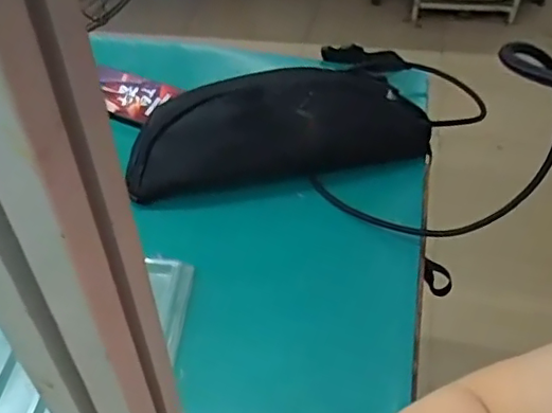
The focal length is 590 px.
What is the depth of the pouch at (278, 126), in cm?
56.9
